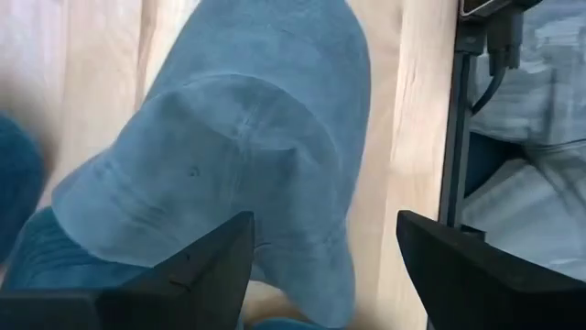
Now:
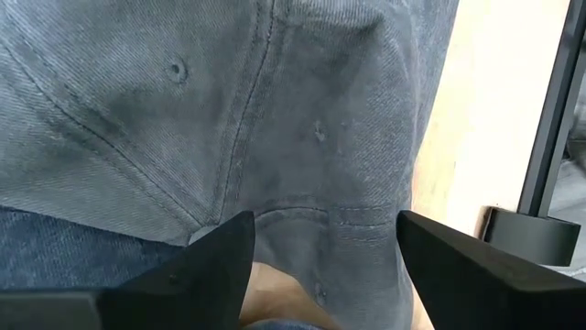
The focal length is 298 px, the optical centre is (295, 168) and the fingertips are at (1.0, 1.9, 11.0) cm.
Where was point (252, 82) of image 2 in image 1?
[237, 170]
